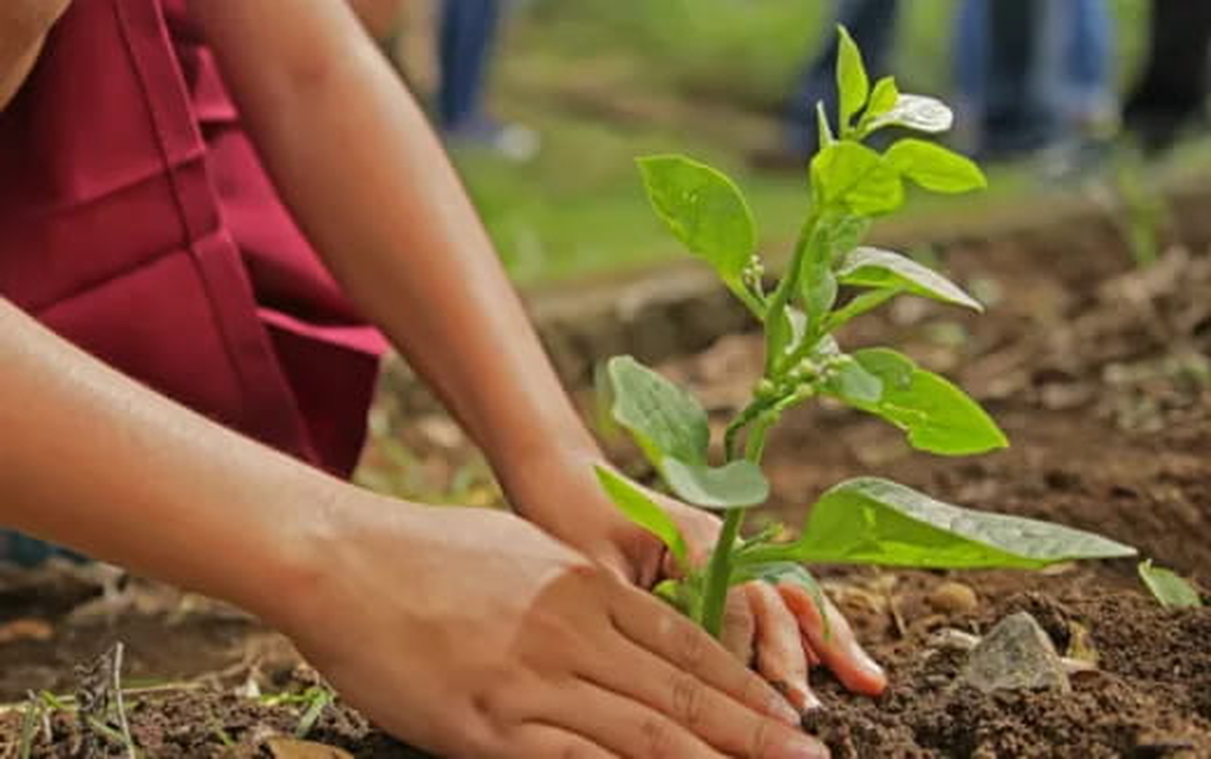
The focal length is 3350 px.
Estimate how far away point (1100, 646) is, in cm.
140.7
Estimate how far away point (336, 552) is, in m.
1.28
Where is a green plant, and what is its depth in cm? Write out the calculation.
Position in the image: (820, 371)
Edges: (816, 590), (844, 31)
Apparent size = √((844 − 816)² + (590 − 31)²) = 560 px
Real size ≈ 21.4 cm
Depth = focal length × real size / apparent size = 3350 × 21.4 / 560 = 128.0 cm
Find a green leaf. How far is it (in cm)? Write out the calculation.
Position in the image: (935, 534)
Edges: (809, 520), (1135, 552)
Apparent size = √((1135 − 809)² + (552 − 520)²) = 328 px
Real size ≈ 12.3 cm
Depth = focal length × real size / apparent size = 3350 × 12.3 / 328 = 125.6 cm
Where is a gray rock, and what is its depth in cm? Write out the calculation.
Position in the image: (1016, 660)
Edges: (967, 660), (1063, 662)
Apparent size = √((1063 − 967)² + (662 − 660)²) = 96 px
Real size ≈ 3.9 cm
Depth = focal length × real size / apparent size = 3350 × 3.9 / 96 = 136.1 cm
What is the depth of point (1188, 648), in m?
1.38
